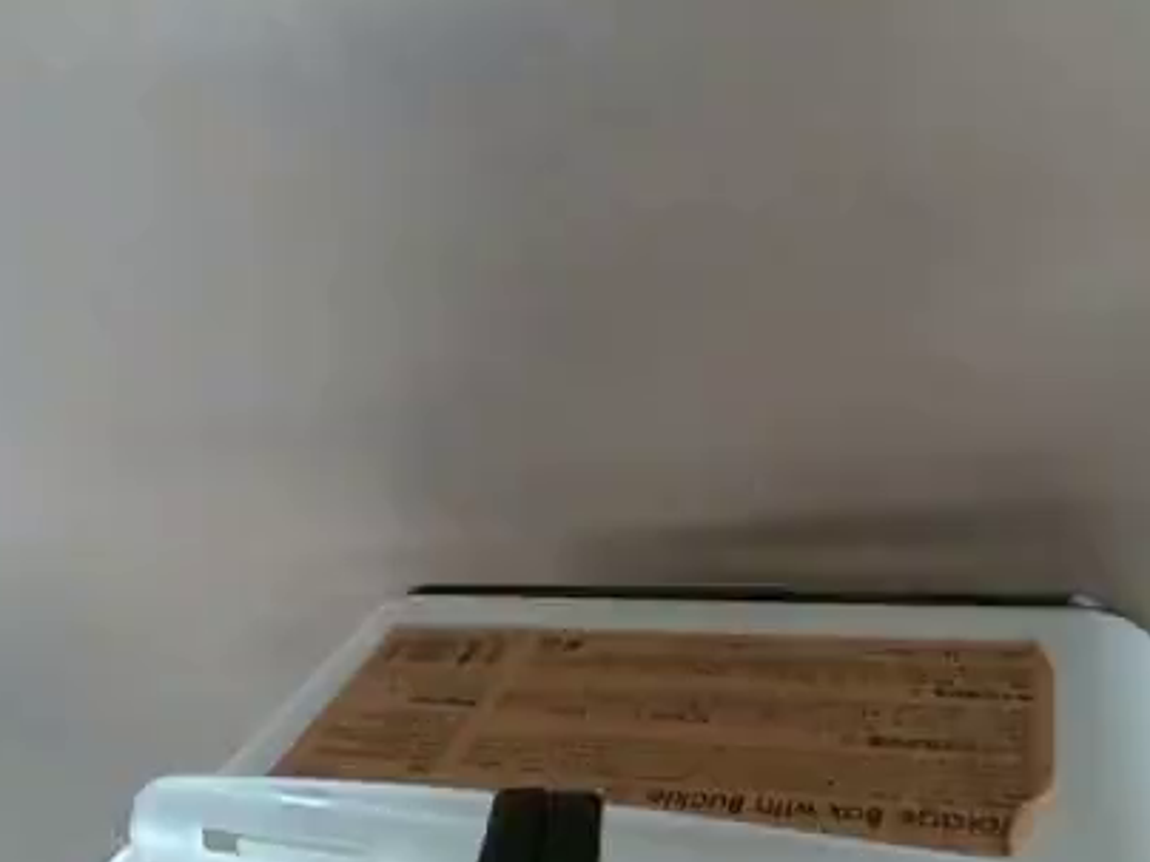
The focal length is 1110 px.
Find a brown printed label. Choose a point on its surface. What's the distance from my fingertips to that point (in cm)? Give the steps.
Where the fingertips would meet: at (555, 837), depth ≈ 15.6 cm
Brown printed label: at (906, 743), depth ≈ 20.4 cm
Forward = object depth − fingertip depth = 20.4 − 15.6 = 4.8 cm
Right of the fingertips ≈ 6.3 cm
Down from the fingertips ≈ 0.0 cm
Distance = √(forward² + right² + down²) = √(4.8² + 6.3² + 0.0²) = 7.9 cm
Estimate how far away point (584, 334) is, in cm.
25.0
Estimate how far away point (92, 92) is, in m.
0.260
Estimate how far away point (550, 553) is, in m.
0.283
